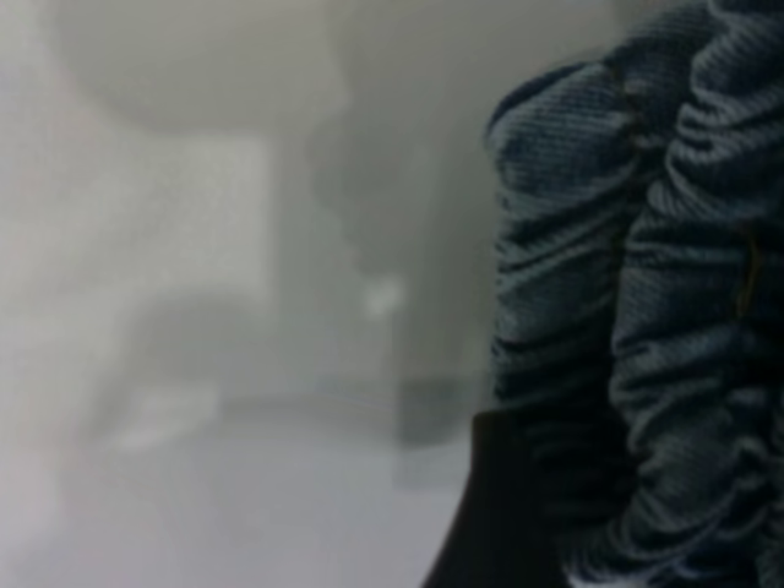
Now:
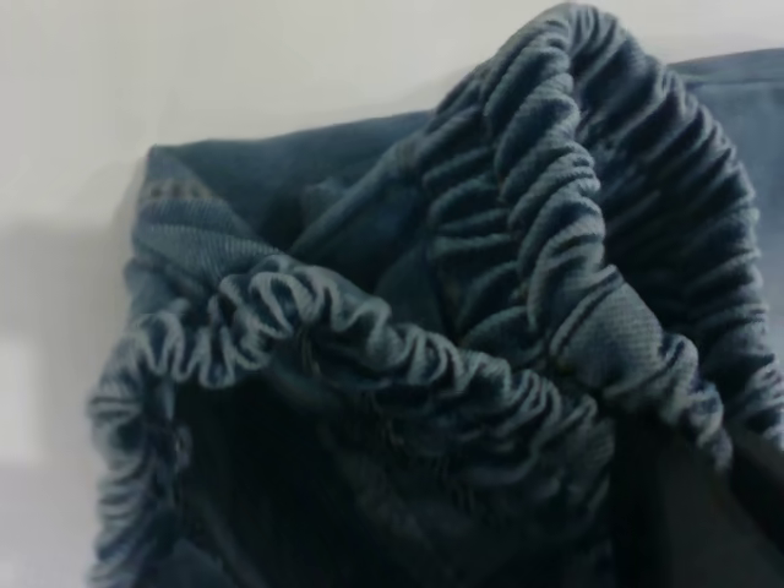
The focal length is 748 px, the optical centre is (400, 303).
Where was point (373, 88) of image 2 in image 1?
out of view
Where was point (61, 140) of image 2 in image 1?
out of view
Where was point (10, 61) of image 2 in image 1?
out of view
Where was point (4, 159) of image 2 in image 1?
out of view
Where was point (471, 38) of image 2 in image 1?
out of view
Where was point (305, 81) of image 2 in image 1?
out of view
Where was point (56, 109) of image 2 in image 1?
out of view
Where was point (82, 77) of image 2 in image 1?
out of view
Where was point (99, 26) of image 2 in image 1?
out of view
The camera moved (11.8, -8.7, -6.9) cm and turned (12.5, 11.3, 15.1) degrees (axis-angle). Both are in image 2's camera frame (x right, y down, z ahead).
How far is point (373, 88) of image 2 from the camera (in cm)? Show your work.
Match in image 1: out of view, so can't triangulate
Estimated depth ≈ 27.7 cm
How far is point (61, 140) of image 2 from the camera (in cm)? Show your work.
Match in image 1: out of view, so can't triangulate
Estimated depth ≈ 23.4 cm
